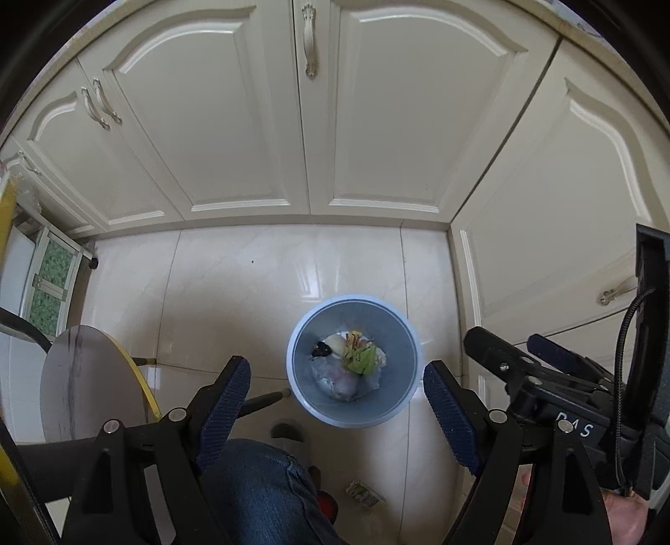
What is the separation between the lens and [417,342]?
1.793ft

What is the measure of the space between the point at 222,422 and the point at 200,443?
0.64 inches

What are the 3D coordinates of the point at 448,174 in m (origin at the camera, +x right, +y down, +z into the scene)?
(0.289, -0.314, 0.602)

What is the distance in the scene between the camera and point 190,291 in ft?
2.519

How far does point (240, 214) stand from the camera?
755mm

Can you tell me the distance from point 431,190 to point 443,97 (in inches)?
12.21

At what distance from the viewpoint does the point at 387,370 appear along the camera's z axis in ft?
2.184

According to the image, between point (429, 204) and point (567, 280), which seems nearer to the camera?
point (567, 280)

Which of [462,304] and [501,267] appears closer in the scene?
[501,267]

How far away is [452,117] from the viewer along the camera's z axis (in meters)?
0.425

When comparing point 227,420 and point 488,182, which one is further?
point 488,182

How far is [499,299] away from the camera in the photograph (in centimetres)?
57.8

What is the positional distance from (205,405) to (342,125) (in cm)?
55.8

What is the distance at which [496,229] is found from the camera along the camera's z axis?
56.5 centimetres

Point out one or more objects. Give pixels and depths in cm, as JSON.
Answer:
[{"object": "cupboards", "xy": [218, 125], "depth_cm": 44.3}, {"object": "blue bin", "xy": [353, 361], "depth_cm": 68.9}, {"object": "floor", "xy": [235, 293], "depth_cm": 77.1}]

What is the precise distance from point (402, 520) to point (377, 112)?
105.1 centimetres

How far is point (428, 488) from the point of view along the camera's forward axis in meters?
0.616

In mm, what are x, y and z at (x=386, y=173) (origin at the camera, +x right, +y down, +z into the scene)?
(125, -308, 621)
